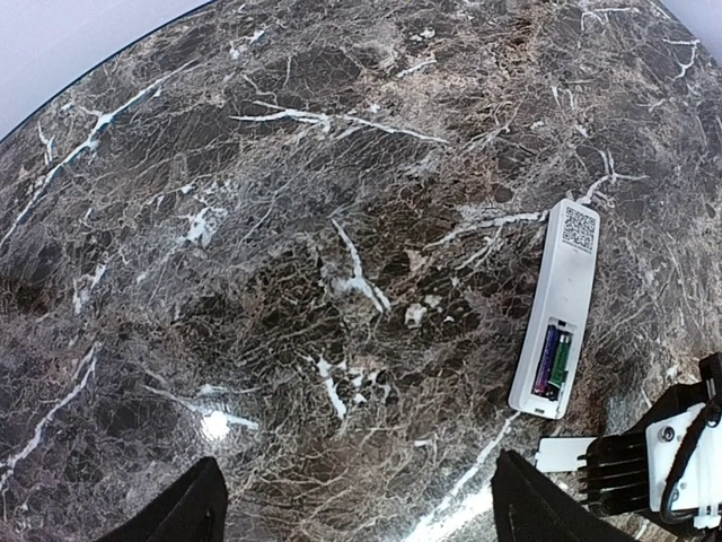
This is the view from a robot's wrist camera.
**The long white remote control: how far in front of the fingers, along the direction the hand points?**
around 13.0 centimetres

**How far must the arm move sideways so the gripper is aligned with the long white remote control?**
right 12.9 centimetres

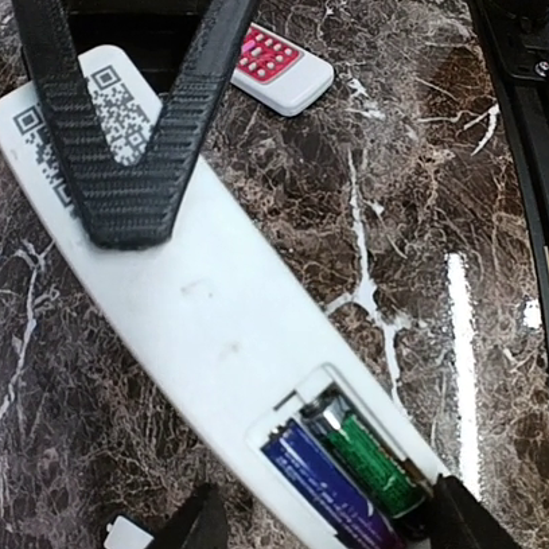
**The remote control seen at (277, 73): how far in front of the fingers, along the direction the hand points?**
around 27.9 centimetres

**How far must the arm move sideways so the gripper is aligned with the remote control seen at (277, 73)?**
left 3.3 centimetres

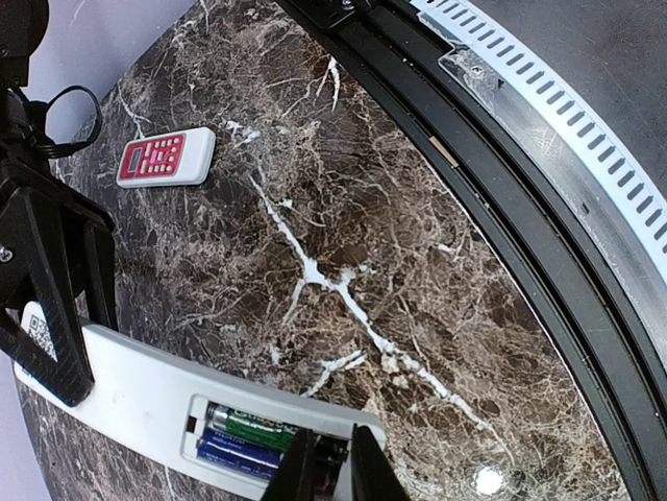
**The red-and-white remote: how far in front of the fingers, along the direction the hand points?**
around 25.6 centimetres

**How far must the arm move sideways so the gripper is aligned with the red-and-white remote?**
left 14.6 centimetres

